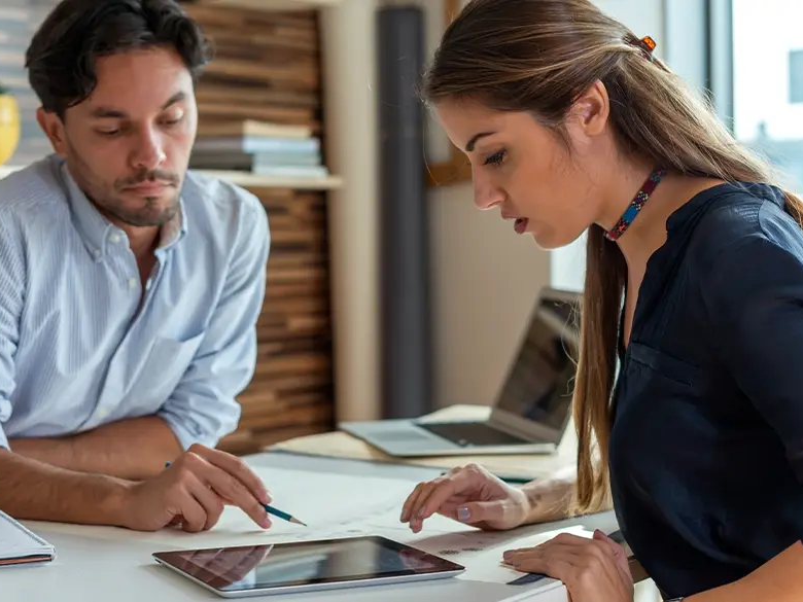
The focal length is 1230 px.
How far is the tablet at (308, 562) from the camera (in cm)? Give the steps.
Endpoints: (154, 555), (463, 570)
True size ~ 30.4 cm
Size in pixels = sqrt((463 - 154)**2 + (570 - 555)**2) = 309 px
Distance from the camera = focal length * true size / size in pixels = 1230 * 30.4 / 309 = 121.0 cm
